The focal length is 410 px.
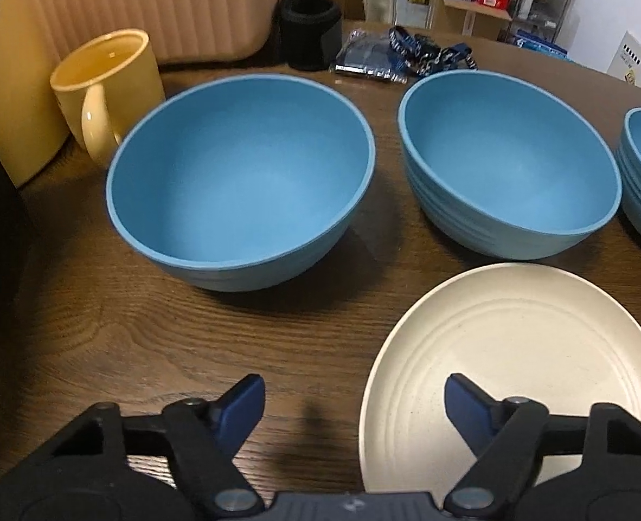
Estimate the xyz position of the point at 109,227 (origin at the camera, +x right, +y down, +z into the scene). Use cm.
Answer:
(-15.6, -2.5, 27.0)

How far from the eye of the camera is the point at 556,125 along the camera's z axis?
24.4 cm

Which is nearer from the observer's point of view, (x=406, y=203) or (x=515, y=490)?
(x=515, y=490)

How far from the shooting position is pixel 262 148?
26.3 centimetres

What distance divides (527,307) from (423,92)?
150mm

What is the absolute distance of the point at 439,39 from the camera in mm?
416

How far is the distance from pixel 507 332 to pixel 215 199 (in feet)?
0.654

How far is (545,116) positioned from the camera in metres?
0.247

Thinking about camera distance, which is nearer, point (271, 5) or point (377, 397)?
point (377, 397)

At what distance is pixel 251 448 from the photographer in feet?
0.630

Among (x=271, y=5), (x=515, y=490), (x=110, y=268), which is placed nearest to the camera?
(x=515, y=490)

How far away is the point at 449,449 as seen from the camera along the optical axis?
7.29 inches

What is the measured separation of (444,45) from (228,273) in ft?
1.281

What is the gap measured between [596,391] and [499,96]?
212 millimetres

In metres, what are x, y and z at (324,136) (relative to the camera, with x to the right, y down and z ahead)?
(0.001, -0.076, 0.243)

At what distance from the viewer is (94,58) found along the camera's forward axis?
298 millimetres

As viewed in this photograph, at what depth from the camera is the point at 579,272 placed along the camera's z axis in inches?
9.62

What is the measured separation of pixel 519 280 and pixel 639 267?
0.454 feet

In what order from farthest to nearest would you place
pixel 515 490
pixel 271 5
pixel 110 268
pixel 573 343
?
pixel 271 5 > pixel 110 268 > pixel 573 343 > pixel 515 490

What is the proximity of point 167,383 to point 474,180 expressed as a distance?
243mm

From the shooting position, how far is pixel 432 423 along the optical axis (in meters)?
0.189

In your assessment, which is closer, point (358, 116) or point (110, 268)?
point (358, 116)

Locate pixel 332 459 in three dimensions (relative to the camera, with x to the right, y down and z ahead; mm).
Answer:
(5, 101, 188)
